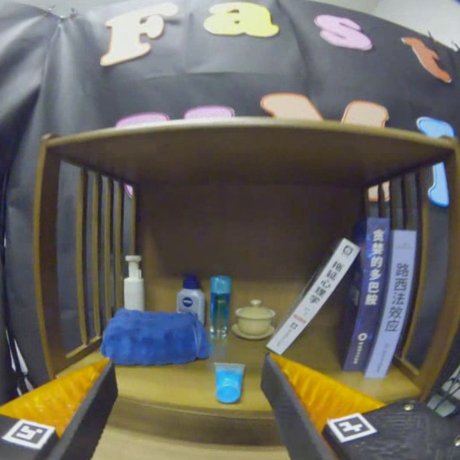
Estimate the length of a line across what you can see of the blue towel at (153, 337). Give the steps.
Physical span ≈ 16.3 cm
Opposite edges: (103, 336), (208, 339)
Span in pixels = √((208 − 103)² + (339 − 336)²) = 105 px
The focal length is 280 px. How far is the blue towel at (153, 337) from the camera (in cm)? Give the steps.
Depth = focal length × physical span / span in pixels = 280 × 16.3 / 105 = 43.5 cm
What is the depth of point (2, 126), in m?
0.579
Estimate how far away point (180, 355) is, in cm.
41.2
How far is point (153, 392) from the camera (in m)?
0.333
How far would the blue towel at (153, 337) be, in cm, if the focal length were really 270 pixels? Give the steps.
Depth = focal length × physical span / span in pixels = 270 × 16.3 / 105 = 41.9 cm
